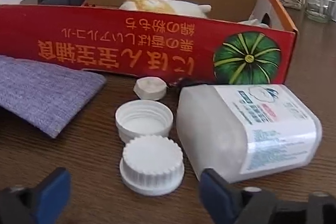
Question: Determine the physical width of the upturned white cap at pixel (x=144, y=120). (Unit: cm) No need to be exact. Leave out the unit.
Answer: 4

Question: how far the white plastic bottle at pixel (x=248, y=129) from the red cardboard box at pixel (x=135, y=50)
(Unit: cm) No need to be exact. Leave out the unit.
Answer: 14

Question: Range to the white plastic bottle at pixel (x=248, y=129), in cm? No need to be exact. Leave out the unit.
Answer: 17

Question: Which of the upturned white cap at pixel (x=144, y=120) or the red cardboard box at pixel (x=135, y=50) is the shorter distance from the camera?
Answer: upturned white cap

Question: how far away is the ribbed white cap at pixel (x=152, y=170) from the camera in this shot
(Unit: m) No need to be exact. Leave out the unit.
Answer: 0.18

